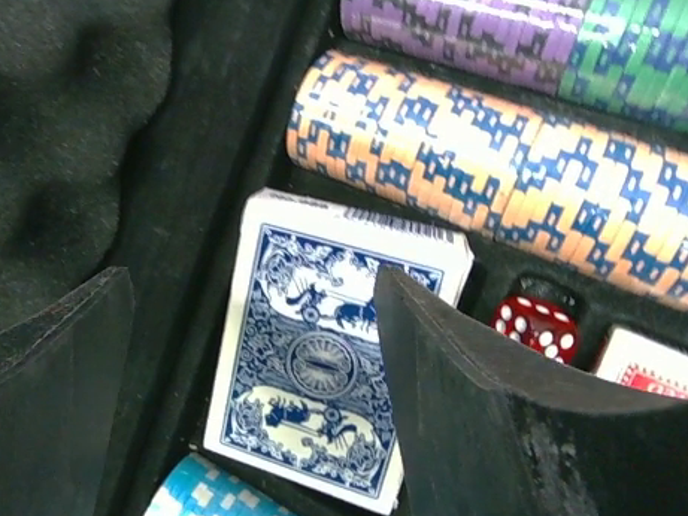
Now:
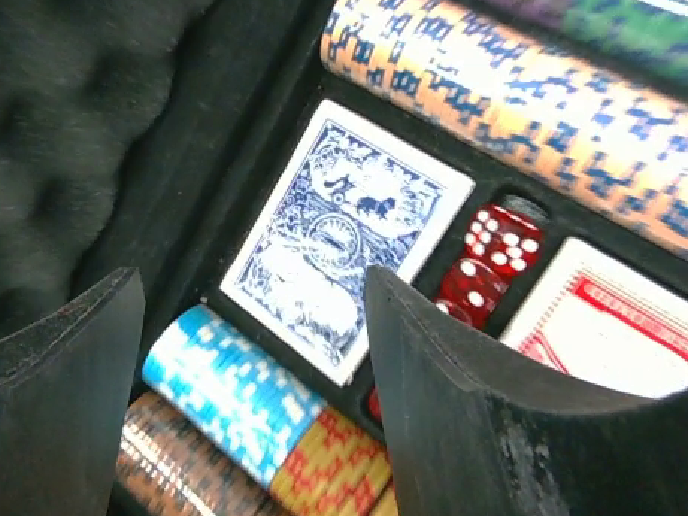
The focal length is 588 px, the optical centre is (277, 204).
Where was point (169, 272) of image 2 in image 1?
[147, 427]
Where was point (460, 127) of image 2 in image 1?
[464, 218]
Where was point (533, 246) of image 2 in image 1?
[569, 341]
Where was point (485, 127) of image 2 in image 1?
[496, 216]
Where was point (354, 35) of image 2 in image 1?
[325, 126]
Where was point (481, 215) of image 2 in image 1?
[504, 312]
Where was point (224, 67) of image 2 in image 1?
[179, 183]
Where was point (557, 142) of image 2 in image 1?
[586, 226]
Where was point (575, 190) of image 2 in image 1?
[613, 275]
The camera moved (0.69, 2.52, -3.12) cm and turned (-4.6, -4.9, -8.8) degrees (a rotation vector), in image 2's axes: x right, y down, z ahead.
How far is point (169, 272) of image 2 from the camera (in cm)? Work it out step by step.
In image 1: (147, 427)
Lens distortion: small
Corrected for the turn = (147, 427) rotated by (4.6, 4.9, 8.8) degrees = (174, 354)
Parallax in y = 354 - 272 = 82 px
Pixels from centre = 354 - 204 = 150 px
Depth = (focal length · move down - pixels from centre · move ahead) / parallax = (588 · 2.52 - 150 · (-3.12)) / 82 = (1481.76 - (-468)) / 82 = 1949.76 / 82 = 23.8 cm
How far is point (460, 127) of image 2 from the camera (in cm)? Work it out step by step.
In image 1: (464, 218)
Lens distortion: small
Corrected for the turn = (464, 218) rotated by (4.6, 4.9, 8.8) degrees = (520, 204)
Parallax in y = 204 - 127 = 77 px
Pixels from centre = 204 - 204 = 0 px
Depth = (focal length · move down - pixels from centre · move ahead) / parallax = (588 · 2.52 - 0 · (-3.12)) / 77 = (1481.76 - 0) / 77 = 1481.76 / 77 = 19.2 cm
